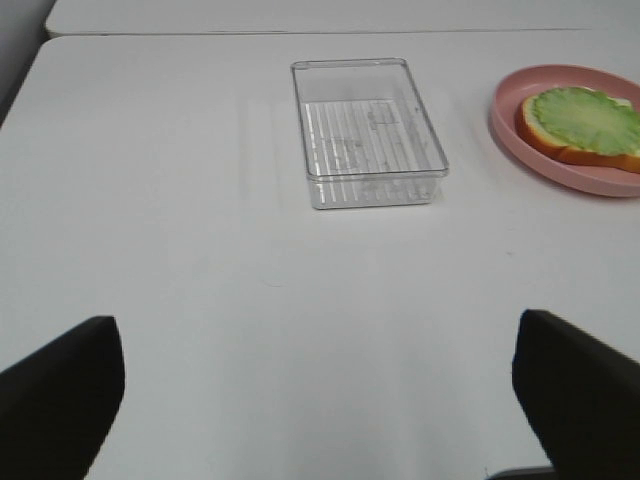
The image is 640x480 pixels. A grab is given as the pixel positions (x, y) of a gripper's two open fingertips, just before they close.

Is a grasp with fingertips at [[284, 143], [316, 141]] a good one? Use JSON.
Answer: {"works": true}

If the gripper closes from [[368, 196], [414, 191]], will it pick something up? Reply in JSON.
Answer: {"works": false, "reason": "too_narrow"}

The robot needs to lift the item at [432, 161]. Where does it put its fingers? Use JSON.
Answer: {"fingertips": [[400, 152], [462, 181]]}

